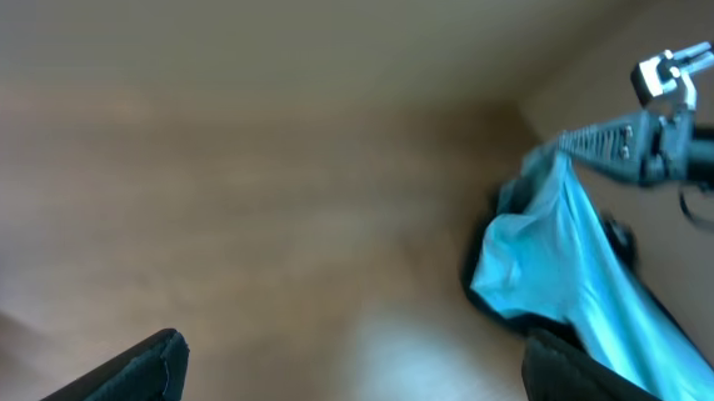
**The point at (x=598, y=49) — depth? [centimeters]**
87.8 centimeters

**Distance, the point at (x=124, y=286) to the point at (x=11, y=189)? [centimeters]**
15.8 centimeters

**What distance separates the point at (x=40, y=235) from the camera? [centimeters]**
41.2 centimeters

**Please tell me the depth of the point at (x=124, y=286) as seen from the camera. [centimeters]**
42.0 centimeters

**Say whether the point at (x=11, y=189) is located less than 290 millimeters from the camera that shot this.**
no

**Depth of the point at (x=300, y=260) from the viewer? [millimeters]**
528 millimeters

